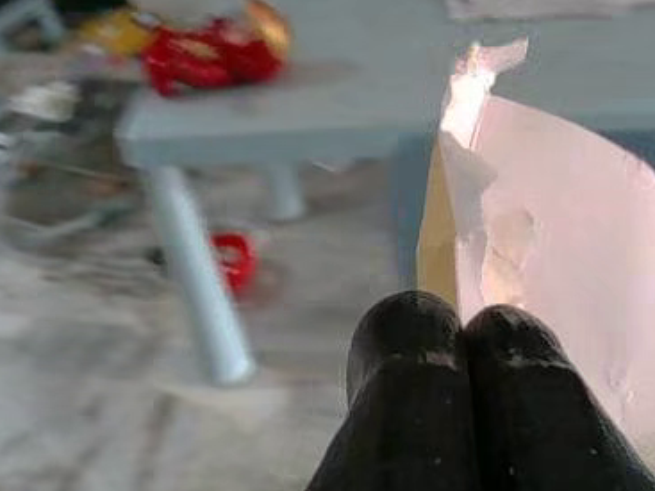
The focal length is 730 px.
Looking at this photo, what's the depth of the surface at x=223, y=331? Give it in cm. Tell me briefly.
Answer:
Depth: 113 cm.
In this picture, how far from the camera is the surface at x=520, y=340? Give it in cm. Tell me briefly.
Answer:
About 8 cm from the camera.
between the surface at x=650, y=490 and the surface at x=596, y=27 which is further from camera
Tell me briefly.
Answer:
The surface at x=596, y=27 is the farther one.
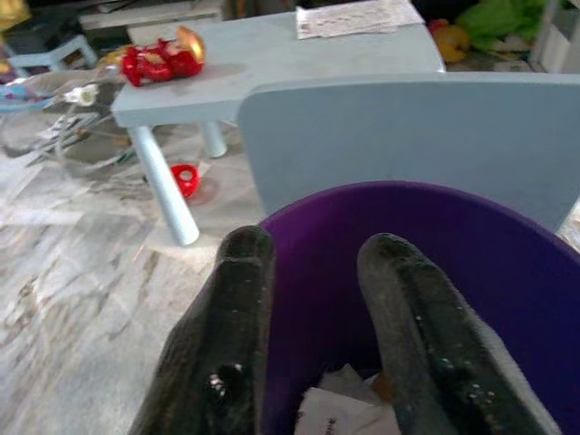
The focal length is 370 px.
Looking at this photo, what's the depth of the surface at x=46, y=152? Give it in cm. Tell me briefly.
Answer:
Depth: 163 cm.
In this picture, how far from the camera is the surface at x=140, y=355? Give it in cm. Tell me briefly.
Answer:
About 90 cm from the camera.
between the surface at x=424, y=59 and the surface at x=145, y=217 which is further from camera
Tell me briefly.
Answer:
The surface at x=145, y=217 is the farther one.
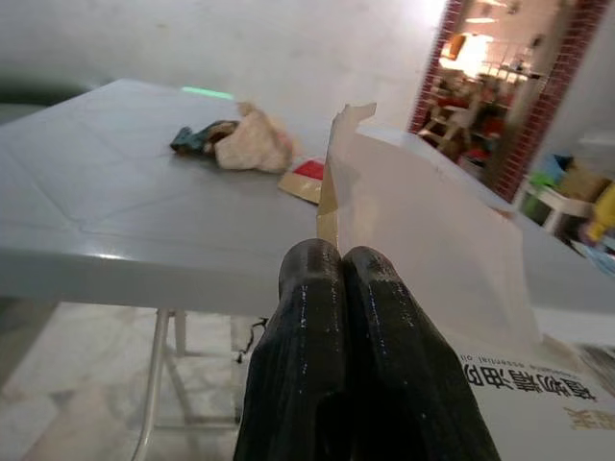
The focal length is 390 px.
Looking at this photo, what's the depth of the surface at x=110, y=143? Give it in cm. Tell me briefly.
Answer:
Depth: 50 cm.
In this picture, how far from the camera is the surface at x=209, y=293? Give it in cm. Tell me briefly.
Answer:
About 28 cm from the camera.
between the surface at x=316, y=327 and the surface at x=289, y=213 which is further from camera
Tell me briefly.
Answer:
The surface at x=289, y=213 is the farther one.
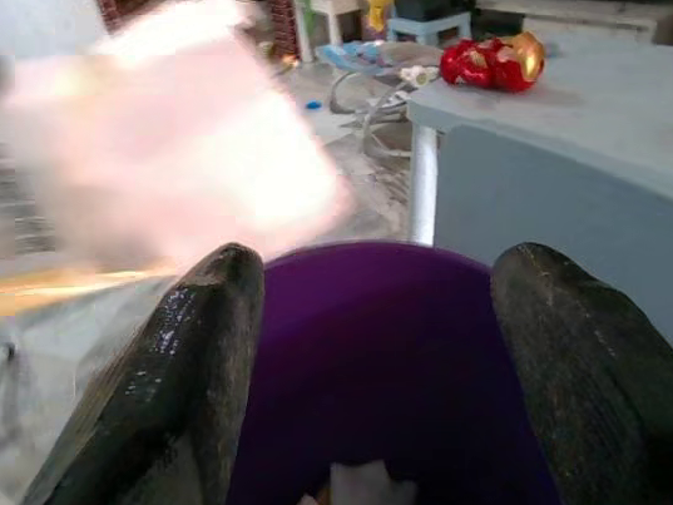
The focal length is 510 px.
Looking at this photo, what's the depth of the surface at x=543, y=77? Give it in cm. Tell me briefly.
Answer:
Depth: 98 cm.
In this picture, how far from the camera is the surface at x=250, y=261? Give it in cm. Tell me briefly.
Answer:
About 10 cm from the camera.
between the surface at x=459, y=60 and the surface at x=593, y=444 which is further from camera
Tell me briefly.
Answer:
The surface at x=459, y=60 is the farther one.
